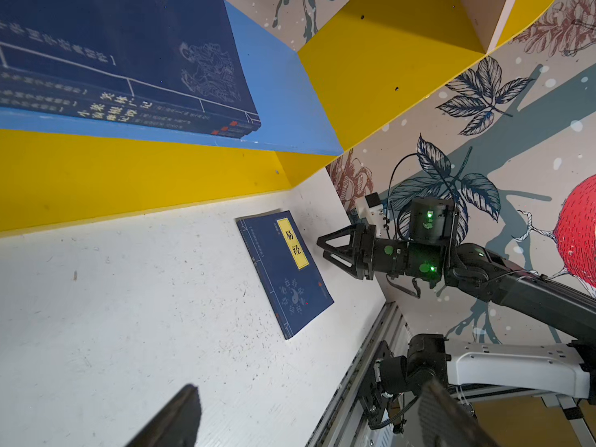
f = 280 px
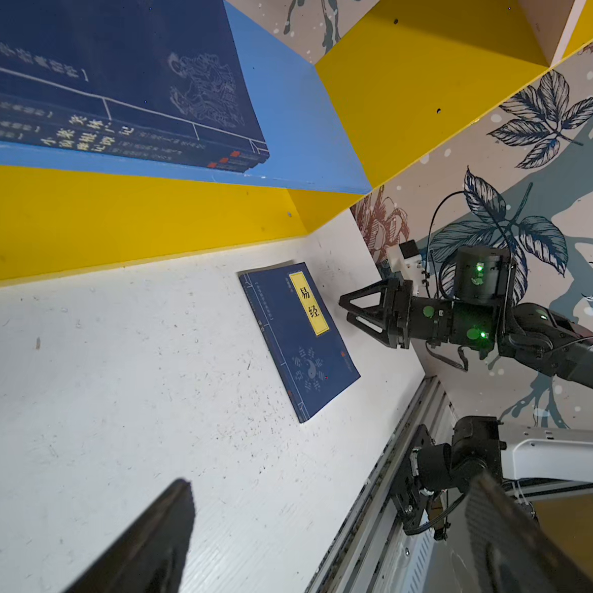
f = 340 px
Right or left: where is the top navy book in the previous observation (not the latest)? left
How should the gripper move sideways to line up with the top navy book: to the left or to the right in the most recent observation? left
